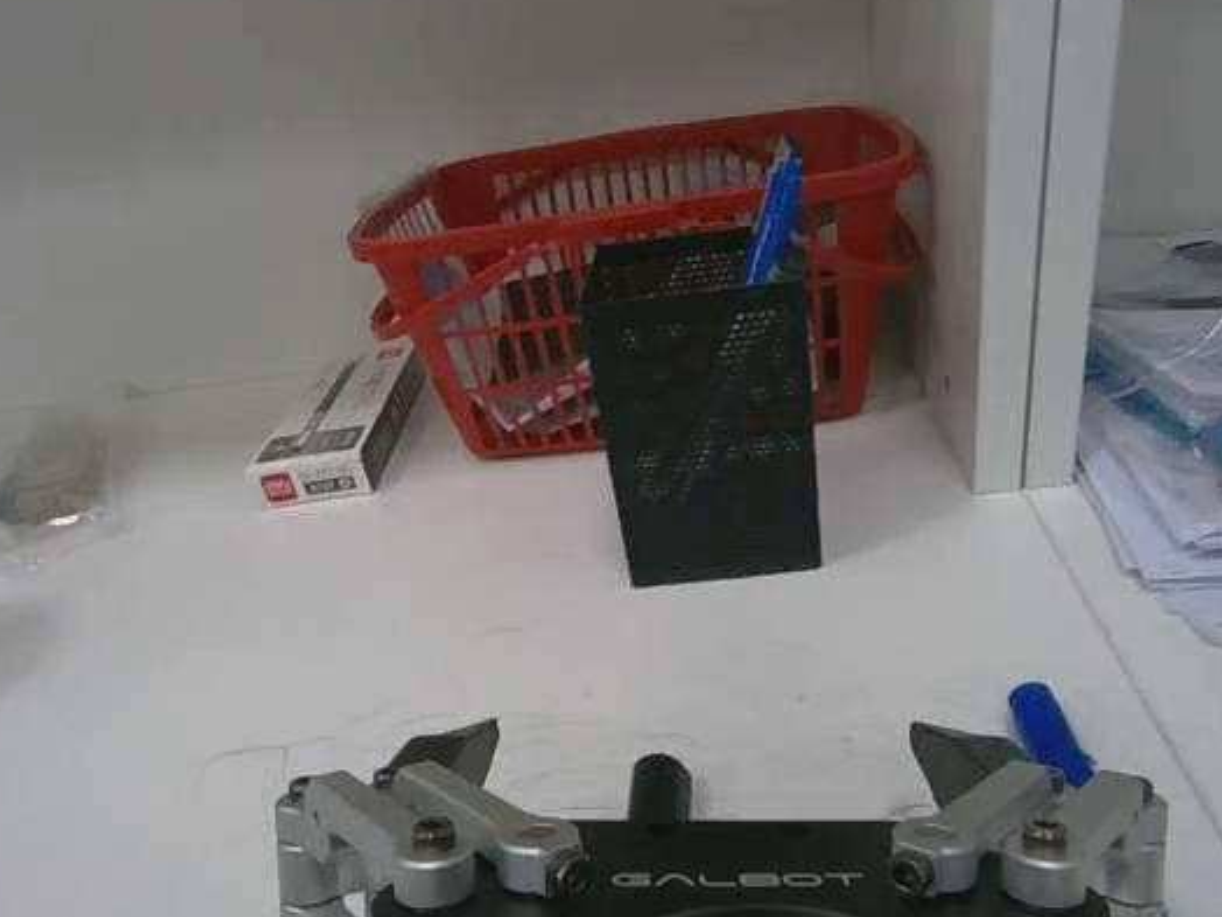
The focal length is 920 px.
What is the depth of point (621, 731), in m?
0.28
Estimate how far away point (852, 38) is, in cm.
48.6
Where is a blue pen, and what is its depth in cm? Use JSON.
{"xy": [1043, 724], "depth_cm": 24.3}
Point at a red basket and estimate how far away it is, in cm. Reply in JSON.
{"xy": [623, 220], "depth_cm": 35.7}
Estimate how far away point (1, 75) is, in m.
0.51
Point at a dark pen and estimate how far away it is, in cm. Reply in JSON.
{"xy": [661, 780], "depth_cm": 24.8}
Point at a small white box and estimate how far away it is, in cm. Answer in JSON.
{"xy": [346, 423], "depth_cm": 46.0}
